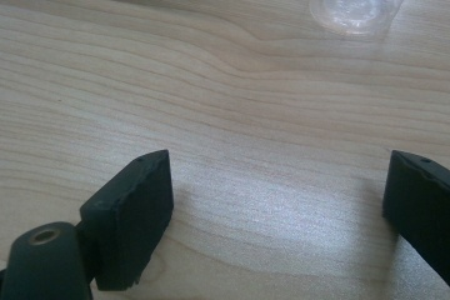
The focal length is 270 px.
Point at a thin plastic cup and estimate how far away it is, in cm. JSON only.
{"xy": [359, 19], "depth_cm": 15.1}
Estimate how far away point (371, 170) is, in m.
0.110
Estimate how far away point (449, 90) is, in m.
0.129
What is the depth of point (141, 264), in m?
0.070
